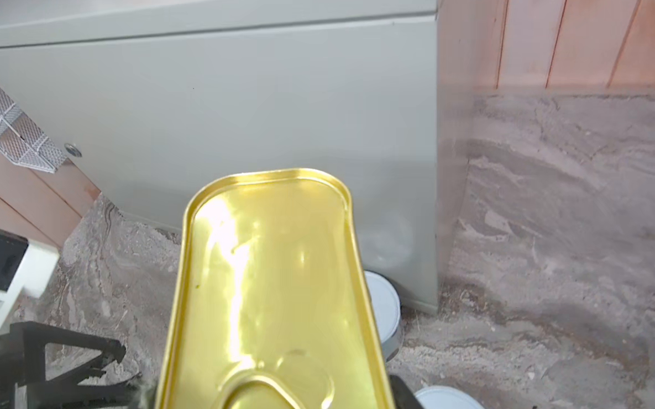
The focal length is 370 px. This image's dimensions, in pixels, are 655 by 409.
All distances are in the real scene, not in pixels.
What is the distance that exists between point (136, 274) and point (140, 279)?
0.01 m

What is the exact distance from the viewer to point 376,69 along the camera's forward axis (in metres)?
0.21

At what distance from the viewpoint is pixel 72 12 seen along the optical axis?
0.26 meters

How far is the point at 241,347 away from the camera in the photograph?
0.295ft

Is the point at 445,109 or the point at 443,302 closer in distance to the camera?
the point at 445,109

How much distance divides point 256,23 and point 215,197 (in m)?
0.13

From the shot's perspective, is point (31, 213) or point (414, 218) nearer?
point (414, 218)

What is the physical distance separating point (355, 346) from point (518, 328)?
0.38 m

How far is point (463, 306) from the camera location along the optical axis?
0.43m

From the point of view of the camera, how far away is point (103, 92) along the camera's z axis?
33.0cm

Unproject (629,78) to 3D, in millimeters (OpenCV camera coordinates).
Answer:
(409, -165, 583)

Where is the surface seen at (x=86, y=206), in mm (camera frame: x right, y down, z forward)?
(-520, 5, 723)

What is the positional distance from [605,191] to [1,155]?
0.89 meters

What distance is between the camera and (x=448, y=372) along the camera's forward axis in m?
0.40

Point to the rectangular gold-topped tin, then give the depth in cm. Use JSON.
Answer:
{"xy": [274, 299], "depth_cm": 9.9}

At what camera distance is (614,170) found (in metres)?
0.50

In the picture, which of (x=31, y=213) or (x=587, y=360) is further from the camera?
(x=31, y=213)

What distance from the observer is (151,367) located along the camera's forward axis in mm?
455
